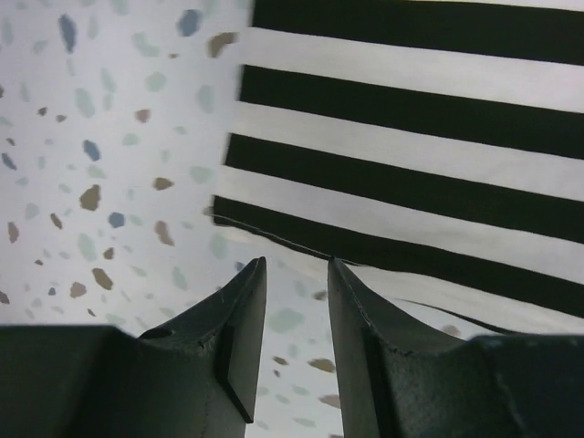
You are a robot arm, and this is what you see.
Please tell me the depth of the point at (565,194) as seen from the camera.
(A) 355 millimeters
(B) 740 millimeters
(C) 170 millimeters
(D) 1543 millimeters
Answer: C
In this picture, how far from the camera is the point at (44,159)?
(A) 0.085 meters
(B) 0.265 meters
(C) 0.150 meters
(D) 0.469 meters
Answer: B
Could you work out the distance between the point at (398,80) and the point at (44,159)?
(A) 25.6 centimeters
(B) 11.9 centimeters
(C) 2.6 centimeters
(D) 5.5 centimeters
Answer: A
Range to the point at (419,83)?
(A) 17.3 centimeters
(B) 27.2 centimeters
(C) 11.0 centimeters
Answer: A
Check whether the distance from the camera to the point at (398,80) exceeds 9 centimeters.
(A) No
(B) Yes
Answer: B
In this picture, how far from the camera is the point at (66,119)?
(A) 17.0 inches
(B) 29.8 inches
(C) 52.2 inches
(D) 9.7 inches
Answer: D
